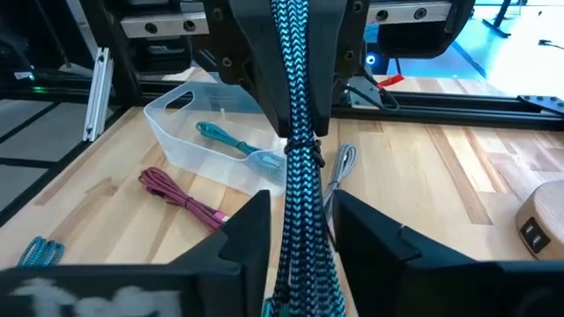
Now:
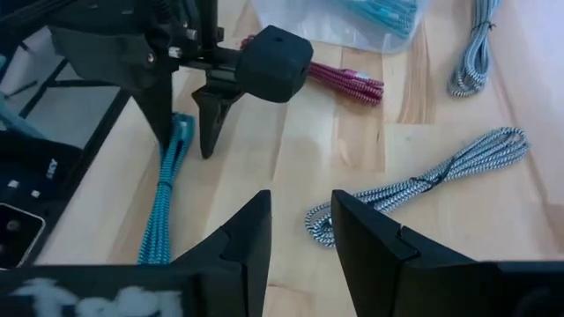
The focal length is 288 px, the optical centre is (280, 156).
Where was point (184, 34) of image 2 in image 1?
moved
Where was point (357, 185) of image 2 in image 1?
out of view
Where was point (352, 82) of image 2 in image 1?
[219, 224]
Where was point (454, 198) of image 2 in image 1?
out of view
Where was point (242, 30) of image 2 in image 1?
[151, 158]
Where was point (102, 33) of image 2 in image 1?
moved
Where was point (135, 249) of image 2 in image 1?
out of view
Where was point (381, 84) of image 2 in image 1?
hidden
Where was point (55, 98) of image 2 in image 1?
out of view
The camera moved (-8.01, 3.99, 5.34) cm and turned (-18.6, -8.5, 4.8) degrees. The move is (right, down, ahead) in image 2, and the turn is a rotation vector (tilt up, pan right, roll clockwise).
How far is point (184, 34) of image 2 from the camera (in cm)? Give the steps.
Match in image 1: it moved, so can't triangulate
Depth by eye ≈ 18.5 cm
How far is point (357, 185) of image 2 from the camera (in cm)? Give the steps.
Match in image 1: out of view, so can't triangulate
Depth by eye ≈ 21.9 cm
